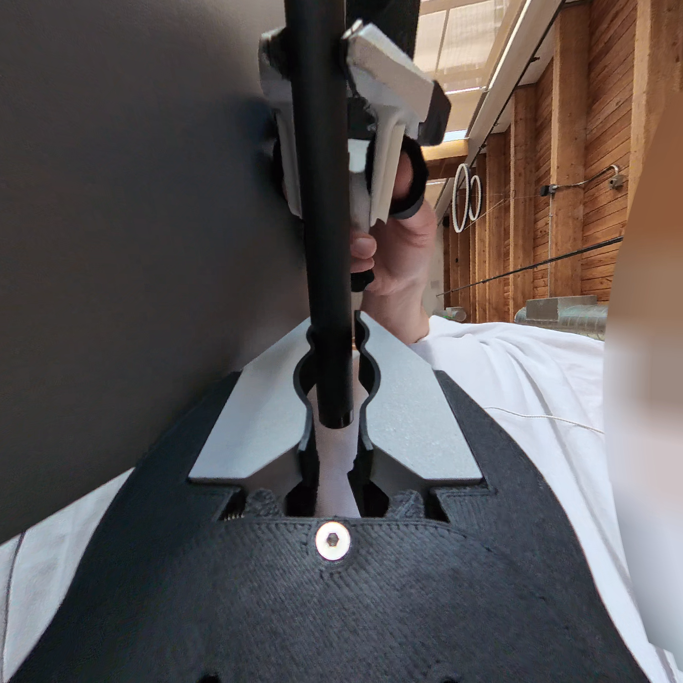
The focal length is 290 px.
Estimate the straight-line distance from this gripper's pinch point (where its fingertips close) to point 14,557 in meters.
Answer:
0.291

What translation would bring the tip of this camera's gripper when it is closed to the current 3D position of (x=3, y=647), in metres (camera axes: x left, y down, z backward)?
(0.212, 0.207, -0.028)

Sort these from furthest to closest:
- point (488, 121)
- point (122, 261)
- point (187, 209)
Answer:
point (488, 121)
point (187, 209)
point (122, 261)

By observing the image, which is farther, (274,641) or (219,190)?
(219,190)

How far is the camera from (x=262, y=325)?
5.36 inches

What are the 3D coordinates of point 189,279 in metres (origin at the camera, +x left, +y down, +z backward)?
(0.047, -0.019, -0.088)

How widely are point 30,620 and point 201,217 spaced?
0.282m

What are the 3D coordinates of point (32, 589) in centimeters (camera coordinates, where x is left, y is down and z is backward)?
(20.6, 16.6, -19.1)

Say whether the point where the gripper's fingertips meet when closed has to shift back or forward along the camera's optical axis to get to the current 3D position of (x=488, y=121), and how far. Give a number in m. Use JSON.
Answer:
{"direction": "forward", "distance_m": 4.826}

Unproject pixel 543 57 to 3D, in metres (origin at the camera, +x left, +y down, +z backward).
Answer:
(-2.740, -3.855, -3.889)

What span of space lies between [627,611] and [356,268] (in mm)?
239

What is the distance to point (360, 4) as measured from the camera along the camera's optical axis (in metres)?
0.166

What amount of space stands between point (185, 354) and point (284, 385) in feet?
0.100

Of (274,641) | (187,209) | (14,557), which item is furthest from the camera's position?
(14,557)

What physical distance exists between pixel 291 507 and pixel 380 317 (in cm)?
17.0

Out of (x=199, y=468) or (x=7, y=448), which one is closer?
(x=7, y=448)

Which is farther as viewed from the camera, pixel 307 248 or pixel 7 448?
pixel 307 248

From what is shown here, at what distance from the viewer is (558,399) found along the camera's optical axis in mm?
245

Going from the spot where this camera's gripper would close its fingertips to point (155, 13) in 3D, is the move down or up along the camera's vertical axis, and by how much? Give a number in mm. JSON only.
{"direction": "up", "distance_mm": 75}

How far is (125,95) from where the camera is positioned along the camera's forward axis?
6.8 centimetres

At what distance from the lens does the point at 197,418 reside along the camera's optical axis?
0.079 m

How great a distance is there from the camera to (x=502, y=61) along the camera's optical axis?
3.890 meters

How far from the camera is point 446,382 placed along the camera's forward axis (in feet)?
0.296

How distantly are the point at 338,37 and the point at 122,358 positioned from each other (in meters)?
0.098

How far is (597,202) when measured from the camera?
126.52 inches

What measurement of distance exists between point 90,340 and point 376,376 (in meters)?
0.073

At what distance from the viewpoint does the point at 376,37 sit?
81mm
